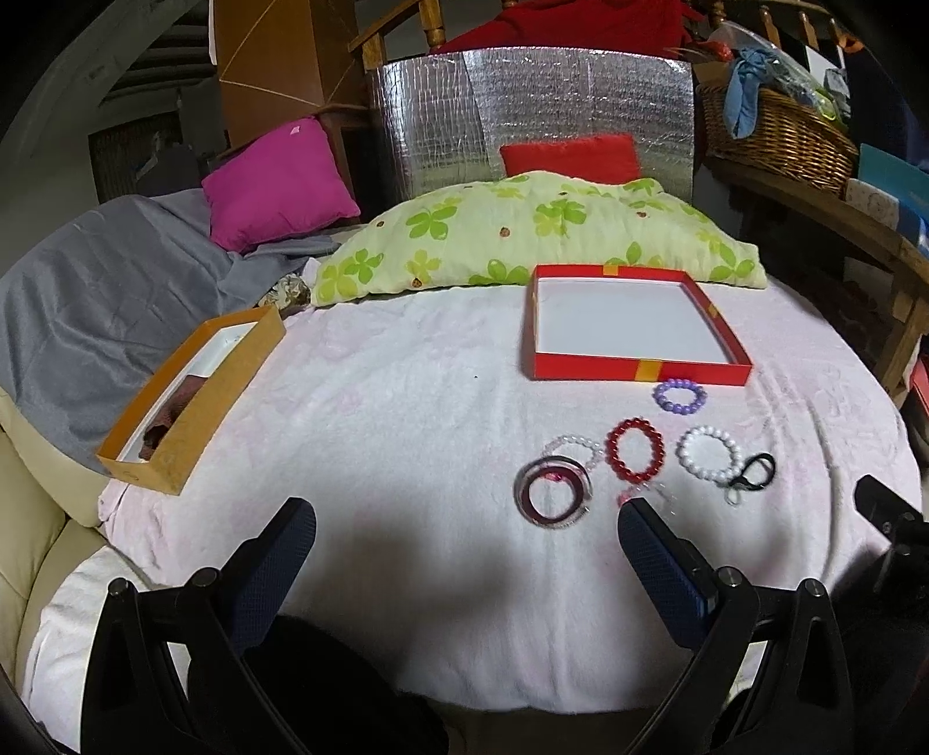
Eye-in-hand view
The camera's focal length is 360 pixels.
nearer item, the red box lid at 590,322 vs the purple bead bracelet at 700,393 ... purple bead bracelet
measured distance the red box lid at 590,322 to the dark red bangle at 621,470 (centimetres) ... 23.9
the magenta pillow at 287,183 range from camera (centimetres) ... 68.2
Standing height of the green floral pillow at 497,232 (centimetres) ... 11.8
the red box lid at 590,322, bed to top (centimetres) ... 3.0
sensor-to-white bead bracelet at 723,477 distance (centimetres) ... 24.8
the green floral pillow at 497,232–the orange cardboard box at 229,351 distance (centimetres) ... 52.2
